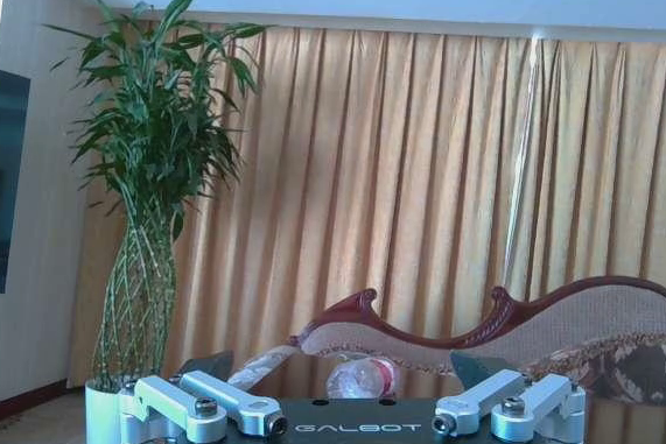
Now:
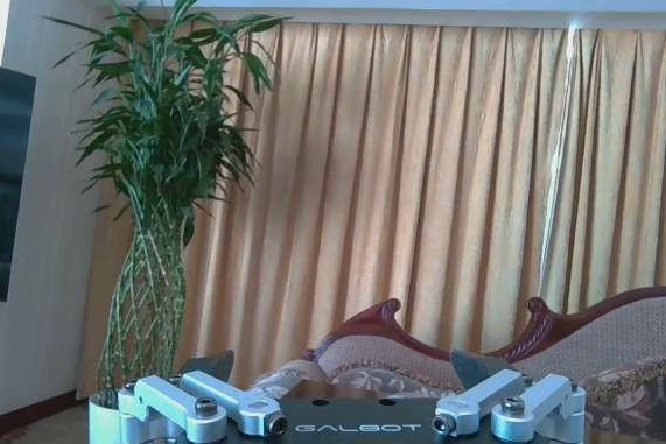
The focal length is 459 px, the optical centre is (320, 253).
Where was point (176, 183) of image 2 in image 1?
[167, 181]
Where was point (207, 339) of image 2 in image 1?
[194, 327]
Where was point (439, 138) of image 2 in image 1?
[413, 138]
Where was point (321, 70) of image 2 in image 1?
[302, 73]
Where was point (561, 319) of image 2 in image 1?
[521, 306]
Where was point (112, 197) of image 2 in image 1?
[103, 194]
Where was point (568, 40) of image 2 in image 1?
[531, 48]
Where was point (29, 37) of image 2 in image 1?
[21, 39]
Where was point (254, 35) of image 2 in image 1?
[238, 41]
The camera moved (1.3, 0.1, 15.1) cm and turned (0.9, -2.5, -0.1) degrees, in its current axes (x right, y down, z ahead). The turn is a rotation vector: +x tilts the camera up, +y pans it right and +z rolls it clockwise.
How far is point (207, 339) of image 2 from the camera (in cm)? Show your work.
Match in image 1: (194, 327)
Lens distortion: small
Corrected for the turn = (194, 327) rotated by (-0.9, 2.5, 0.1) degrees = (215, 333)
Disparity in x = 215 - 207 = 8 px, too small to triangulate
Estimated depth ~ 251.4 cm
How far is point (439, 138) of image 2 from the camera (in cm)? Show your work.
Match in image 1: (413, 138)
Lens distortion: small
Corrected for the turn = (413, 138) rotated by (-0.9, 2.5, 0.1) degrees = (434, 145)
Disparity in y = 145 - 138 = 7 px, too small to triangulate
Estimated depth ~ 239.5 cm
